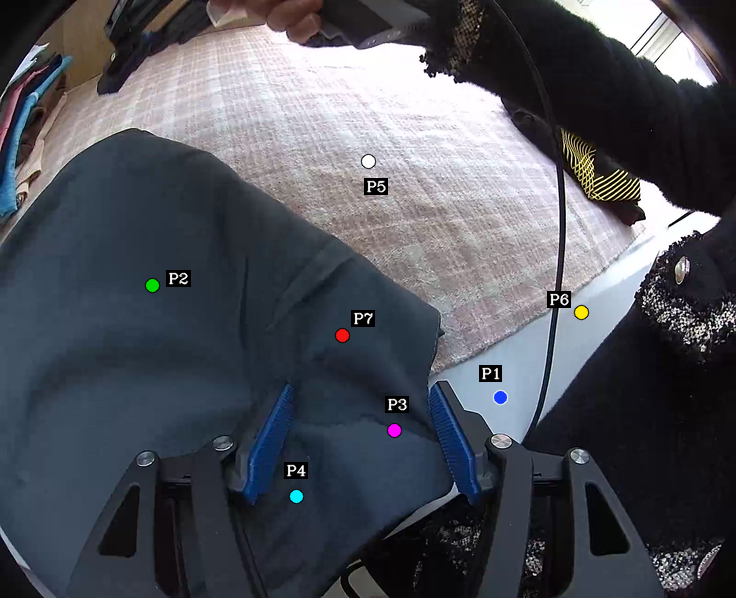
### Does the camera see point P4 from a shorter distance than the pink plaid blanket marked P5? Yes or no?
Yes.

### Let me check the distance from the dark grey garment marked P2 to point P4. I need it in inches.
4.5

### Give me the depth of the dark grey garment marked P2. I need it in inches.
4.1

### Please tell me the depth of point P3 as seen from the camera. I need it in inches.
4.6

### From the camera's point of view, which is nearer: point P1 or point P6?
point P1

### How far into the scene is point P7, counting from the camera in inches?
4.8

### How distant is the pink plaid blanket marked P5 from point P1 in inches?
6.9

